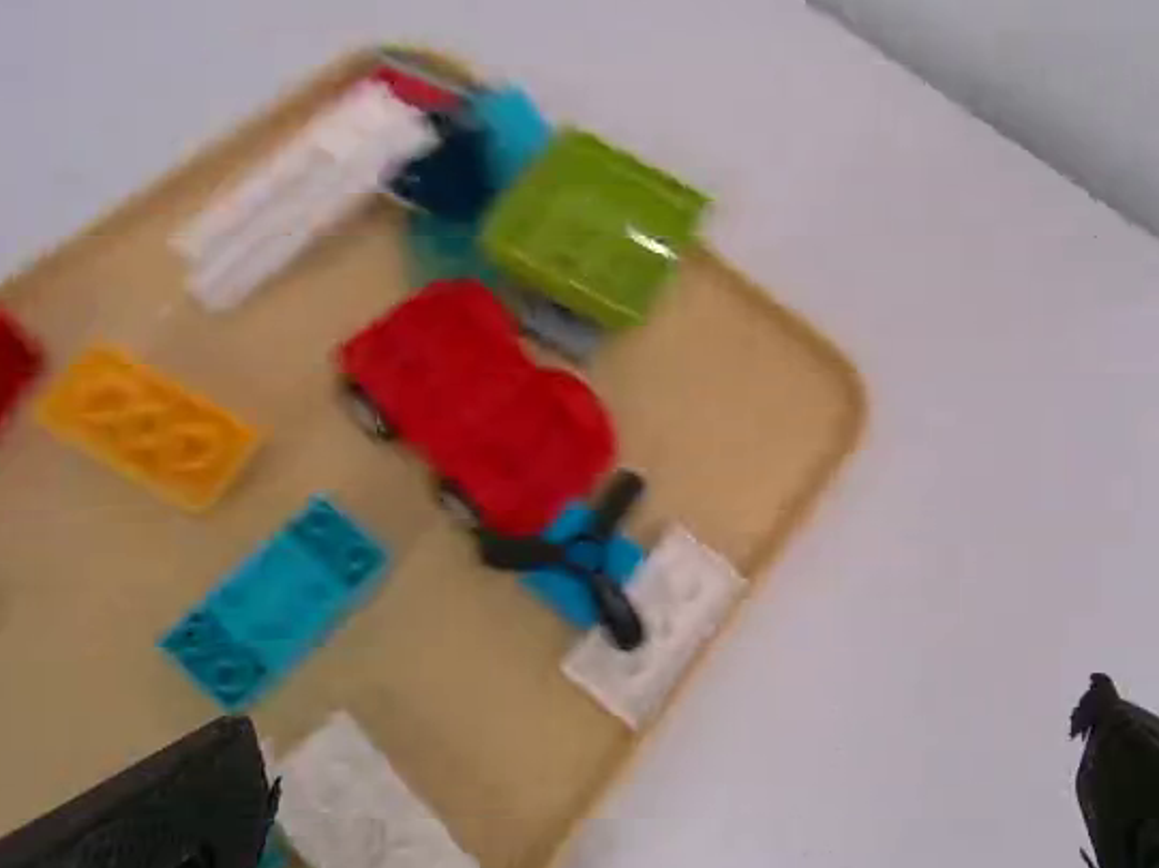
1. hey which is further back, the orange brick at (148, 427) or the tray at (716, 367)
tray
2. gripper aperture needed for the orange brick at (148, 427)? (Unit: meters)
0.034
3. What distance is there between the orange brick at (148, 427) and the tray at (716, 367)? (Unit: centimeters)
20.1
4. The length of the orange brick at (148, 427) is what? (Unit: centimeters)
6.7
